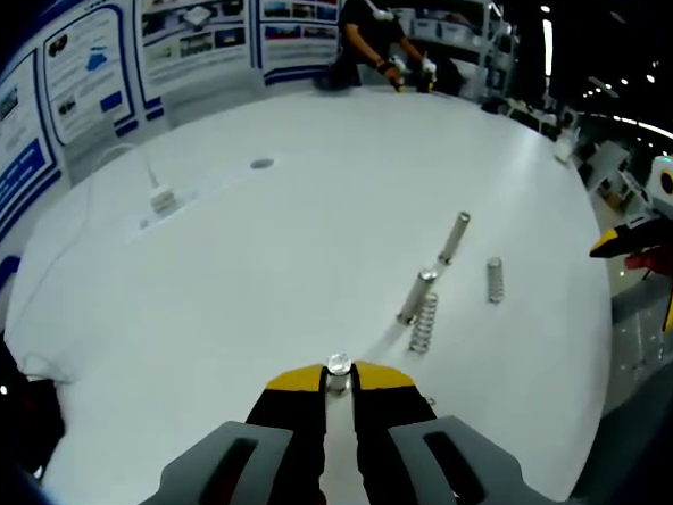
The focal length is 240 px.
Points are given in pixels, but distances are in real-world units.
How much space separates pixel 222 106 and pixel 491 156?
0.910m

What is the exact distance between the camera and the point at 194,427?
0.115 m

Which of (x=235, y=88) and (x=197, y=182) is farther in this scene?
(x=235, y=88)

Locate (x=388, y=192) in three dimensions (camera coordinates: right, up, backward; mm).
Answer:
(69, 80, -311)

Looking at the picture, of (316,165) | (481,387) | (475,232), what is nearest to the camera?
(481,387)

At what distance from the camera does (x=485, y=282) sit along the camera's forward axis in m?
0.210

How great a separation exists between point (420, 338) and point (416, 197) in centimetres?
20.1

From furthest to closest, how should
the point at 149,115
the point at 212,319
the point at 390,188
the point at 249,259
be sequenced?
the point at 149,115
the point at 390,188
the point at 249,259
the point at 212,319

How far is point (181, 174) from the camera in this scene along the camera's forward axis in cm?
35.9

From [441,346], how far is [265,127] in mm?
574

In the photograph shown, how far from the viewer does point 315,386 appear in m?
0.084

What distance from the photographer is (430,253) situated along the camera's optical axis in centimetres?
23.7

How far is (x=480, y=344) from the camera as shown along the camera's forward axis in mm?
166

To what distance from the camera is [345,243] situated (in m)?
0.243

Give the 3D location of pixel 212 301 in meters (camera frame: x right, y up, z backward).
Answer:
(-0.110, -0.044, -0.190)

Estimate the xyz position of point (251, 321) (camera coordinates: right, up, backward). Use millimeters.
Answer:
(-68, -55, -180)

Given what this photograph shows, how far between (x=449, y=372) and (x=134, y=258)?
1.147ft

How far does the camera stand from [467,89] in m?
1.598

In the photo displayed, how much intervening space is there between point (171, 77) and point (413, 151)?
186.5cm

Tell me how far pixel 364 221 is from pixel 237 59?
2.060 metres

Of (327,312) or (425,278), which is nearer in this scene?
(425,278)

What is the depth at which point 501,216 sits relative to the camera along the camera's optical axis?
0.956 ft

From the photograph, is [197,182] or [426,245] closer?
[426,245]
